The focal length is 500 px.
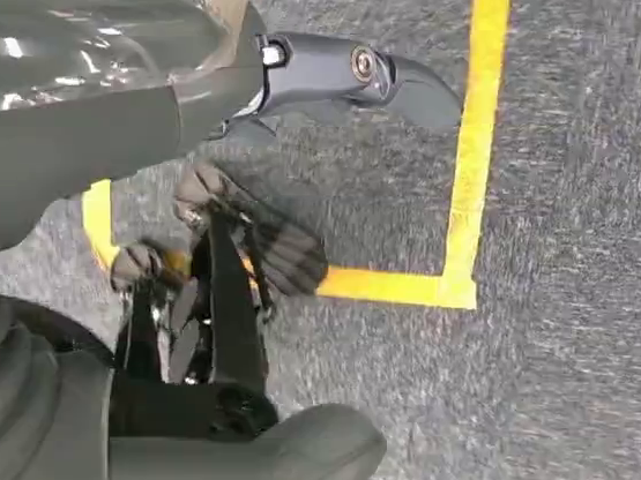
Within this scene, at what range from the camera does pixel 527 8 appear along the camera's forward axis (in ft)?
1.547

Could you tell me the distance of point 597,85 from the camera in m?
0.481

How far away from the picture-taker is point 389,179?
1.753 feet

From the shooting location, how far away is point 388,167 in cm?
53.2

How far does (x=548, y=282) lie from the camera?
0.526 metres

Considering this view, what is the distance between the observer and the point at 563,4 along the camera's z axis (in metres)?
0.466
